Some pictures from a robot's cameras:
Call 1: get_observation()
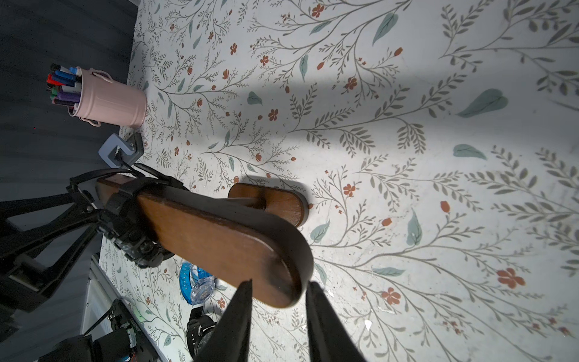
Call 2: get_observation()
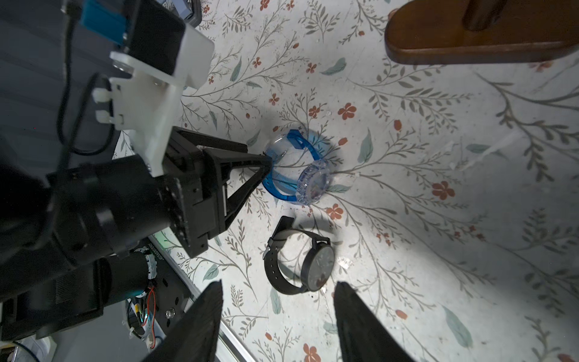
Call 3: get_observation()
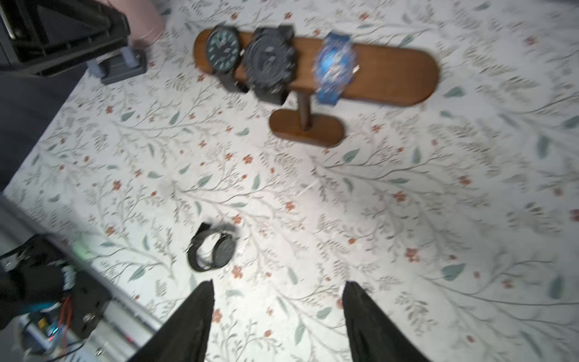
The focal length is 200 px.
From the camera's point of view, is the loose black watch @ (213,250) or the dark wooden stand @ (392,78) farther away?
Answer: the loose black watch
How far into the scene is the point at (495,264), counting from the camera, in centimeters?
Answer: 26.5 cm
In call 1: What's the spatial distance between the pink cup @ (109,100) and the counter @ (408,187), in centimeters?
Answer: 55.7 cm
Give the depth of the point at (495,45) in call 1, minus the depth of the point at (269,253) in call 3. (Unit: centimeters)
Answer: -13.9 cm
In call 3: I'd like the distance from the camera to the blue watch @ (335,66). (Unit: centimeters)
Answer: 18.2 cm
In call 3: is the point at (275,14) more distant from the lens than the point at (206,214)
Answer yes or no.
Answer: yes
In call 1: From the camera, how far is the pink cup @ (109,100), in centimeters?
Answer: 42.3 cm
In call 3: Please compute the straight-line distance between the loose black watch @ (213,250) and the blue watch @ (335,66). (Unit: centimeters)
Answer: 25.8 cm
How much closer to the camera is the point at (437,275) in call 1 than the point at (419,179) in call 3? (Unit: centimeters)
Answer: 11.7 cm
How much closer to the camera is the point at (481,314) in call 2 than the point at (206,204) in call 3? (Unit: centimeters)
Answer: 20.0 cm
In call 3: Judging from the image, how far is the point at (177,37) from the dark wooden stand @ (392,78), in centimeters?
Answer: 46.7 cm
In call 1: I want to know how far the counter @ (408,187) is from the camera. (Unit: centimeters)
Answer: 20.2 cm
